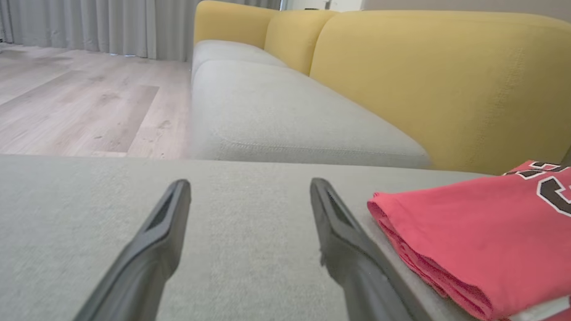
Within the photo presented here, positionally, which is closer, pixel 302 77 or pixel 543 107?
pixel 543 107

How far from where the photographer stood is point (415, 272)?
27.9cm

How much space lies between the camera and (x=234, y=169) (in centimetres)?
39.8

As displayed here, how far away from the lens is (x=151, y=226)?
0.078m

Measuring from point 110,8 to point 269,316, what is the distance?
3703 millimetres

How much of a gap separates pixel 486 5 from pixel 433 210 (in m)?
1.081

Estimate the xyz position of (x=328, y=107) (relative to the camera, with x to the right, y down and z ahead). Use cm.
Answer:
(11.6, -14.7, 85.7)

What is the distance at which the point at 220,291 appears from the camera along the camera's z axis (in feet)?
0.680

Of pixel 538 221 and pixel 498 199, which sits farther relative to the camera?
pixel 498 199

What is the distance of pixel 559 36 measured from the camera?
2.142 ft

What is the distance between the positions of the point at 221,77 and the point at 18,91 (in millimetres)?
1424

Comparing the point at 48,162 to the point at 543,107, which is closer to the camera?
the point at 48,162

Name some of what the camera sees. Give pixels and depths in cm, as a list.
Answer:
- garment (504, 237): 25.7 cm

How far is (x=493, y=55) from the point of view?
696 millimetres

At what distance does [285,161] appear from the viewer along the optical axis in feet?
2.053

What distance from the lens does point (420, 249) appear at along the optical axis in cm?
26.7

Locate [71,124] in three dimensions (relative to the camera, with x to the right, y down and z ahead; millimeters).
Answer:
(-999, -173, 1295)

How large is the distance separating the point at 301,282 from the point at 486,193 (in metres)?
0.200
